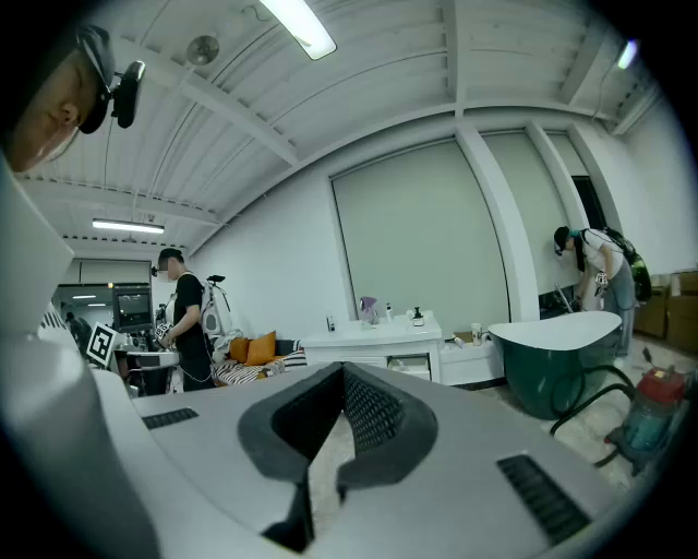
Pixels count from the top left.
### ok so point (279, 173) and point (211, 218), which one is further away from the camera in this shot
point (211, 218)

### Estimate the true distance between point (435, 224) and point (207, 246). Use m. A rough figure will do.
4.0 m

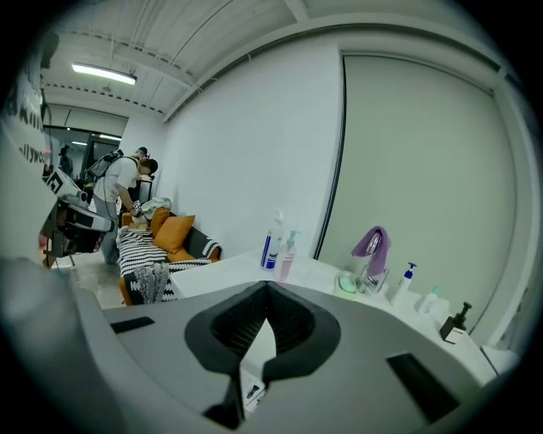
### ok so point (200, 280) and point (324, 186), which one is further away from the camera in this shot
point (324, 186)

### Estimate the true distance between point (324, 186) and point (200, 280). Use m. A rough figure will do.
0.6 m

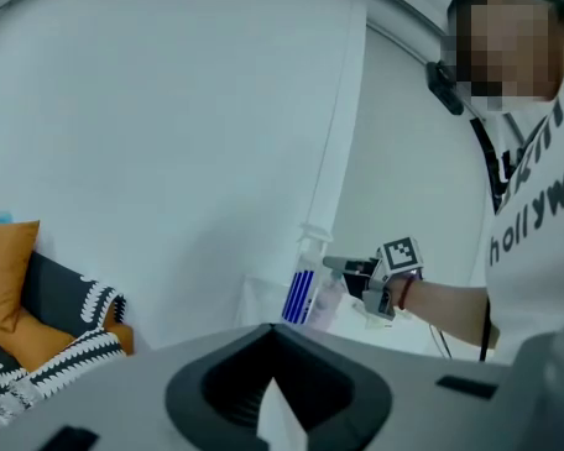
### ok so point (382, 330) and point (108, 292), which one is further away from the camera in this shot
point (382, 330)

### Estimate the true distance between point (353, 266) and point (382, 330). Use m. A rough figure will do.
0.4 m

